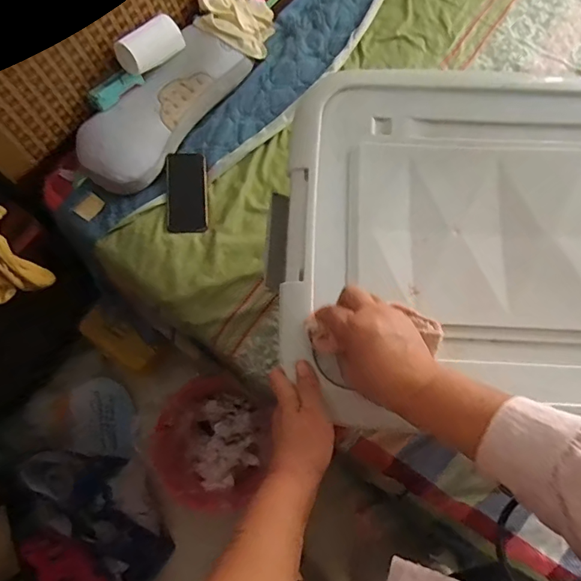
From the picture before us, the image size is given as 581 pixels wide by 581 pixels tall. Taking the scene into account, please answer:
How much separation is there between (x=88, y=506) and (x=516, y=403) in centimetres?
97.2

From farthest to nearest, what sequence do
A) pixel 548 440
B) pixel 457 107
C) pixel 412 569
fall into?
pixel 457 107
pixel 412 569
pixel 548 440

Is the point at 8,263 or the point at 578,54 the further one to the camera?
the point at 578,54

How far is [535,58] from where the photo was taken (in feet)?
3.50

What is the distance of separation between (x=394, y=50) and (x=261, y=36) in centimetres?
30.2

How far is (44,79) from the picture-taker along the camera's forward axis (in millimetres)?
867

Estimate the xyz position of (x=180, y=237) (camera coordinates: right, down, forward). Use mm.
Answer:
(-208, -101, 893)

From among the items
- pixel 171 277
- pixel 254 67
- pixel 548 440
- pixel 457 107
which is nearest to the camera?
pixel 548 440

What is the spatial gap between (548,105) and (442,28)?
23.73 inches

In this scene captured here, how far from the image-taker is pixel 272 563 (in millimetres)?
370

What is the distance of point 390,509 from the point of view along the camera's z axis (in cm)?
110.3

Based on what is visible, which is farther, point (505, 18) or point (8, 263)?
point (505, 18)

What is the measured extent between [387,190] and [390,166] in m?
0.03

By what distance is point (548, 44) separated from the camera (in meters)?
1.08

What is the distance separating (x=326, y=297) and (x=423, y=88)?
0.31 metres

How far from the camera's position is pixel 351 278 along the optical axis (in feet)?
1.77

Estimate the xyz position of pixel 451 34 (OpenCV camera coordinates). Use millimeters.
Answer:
(368, -585, 1078)

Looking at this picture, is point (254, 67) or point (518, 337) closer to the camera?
point (518, 337)

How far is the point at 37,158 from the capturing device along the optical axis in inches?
36.46

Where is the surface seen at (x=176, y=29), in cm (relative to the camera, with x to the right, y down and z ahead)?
(-23.3, -53.6, 96.7)

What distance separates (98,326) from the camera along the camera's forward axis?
1.14m

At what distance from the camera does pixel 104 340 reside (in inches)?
45.24

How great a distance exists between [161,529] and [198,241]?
68.0 centimetres
